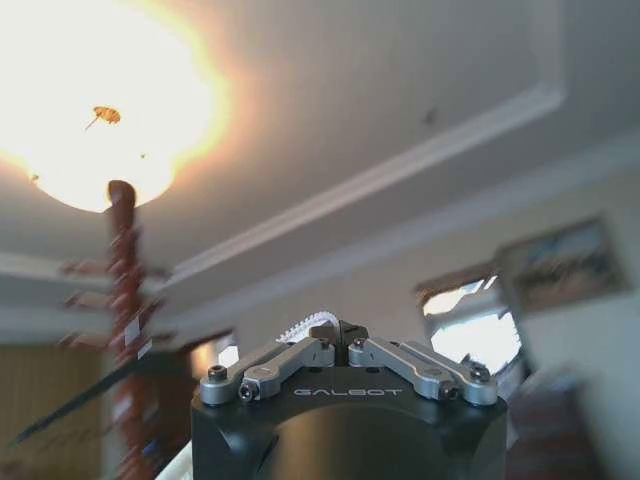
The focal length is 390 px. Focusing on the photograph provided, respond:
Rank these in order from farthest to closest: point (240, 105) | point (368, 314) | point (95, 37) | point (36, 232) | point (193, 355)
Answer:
point (193, 355)
point (368, 314)
point (36, 232)
point (240, 105)
point (95, 37)

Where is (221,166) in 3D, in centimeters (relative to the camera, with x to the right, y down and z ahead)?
(-62.1, -50.5, 259.5)

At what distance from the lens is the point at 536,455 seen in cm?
250.4

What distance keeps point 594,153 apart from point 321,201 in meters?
2.213

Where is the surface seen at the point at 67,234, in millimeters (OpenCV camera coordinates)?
(-1972, -64, 3091)

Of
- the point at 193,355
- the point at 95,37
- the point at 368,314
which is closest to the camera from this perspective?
the point at 95,37

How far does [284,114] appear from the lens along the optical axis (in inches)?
88.13

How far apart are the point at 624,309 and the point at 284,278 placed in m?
3.124

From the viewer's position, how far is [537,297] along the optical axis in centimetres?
310.6

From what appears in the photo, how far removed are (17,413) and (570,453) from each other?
517.4 cm

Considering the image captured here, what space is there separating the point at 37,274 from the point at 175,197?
1.623 meters

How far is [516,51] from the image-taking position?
2.095 meters

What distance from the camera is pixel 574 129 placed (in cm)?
273.7

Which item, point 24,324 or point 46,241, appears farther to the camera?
point 24,324

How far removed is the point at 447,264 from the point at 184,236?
2.383m

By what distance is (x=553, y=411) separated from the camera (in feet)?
8.212

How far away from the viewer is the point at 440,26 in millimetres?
1854

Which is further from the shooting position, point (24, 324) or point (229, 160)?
point (24, 324)

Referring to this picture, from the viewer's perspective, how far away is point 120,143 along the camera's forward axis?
5.447 ft

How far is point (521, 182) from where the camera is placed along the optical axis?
333.0cm

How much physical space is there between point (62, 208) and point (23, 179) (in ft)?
1.253

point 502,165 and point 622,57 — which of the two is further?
point 502,165

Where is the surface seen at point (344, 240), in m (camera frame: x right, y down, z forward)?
(0.293, -0.020, 3.912)
